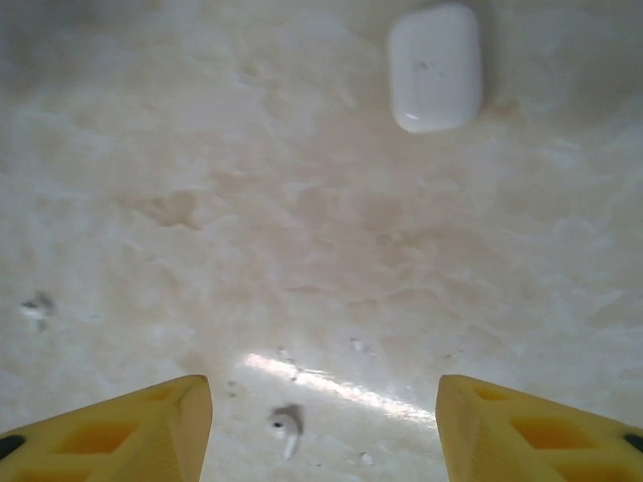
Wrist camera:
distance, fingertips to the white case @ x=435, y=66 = 16.4 centimetres
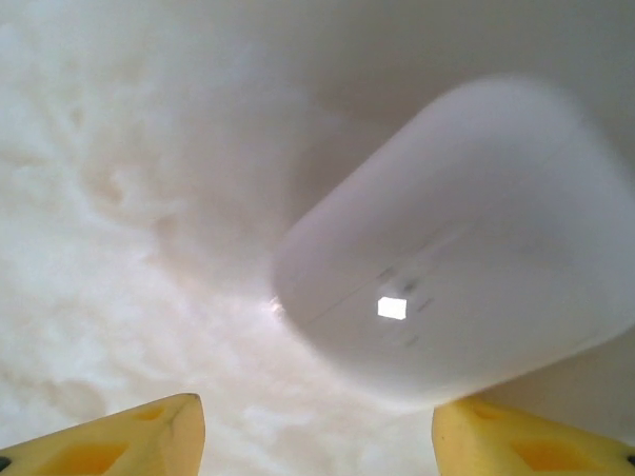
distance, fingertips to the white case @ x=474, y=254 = 4.9 centimetres
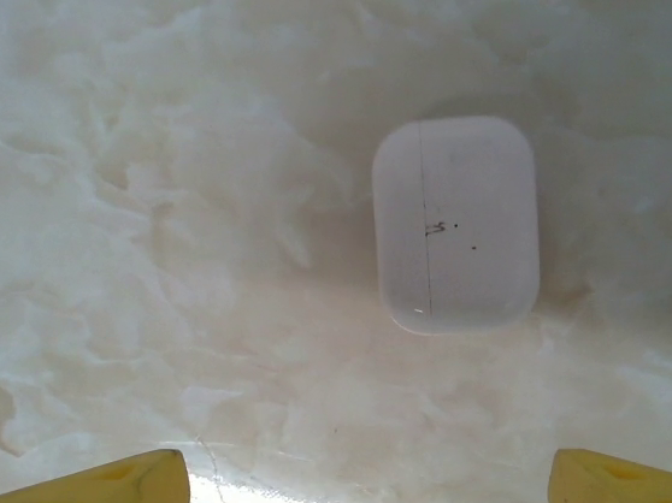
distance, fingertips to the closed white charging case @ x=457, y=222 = 6.6 centimetres
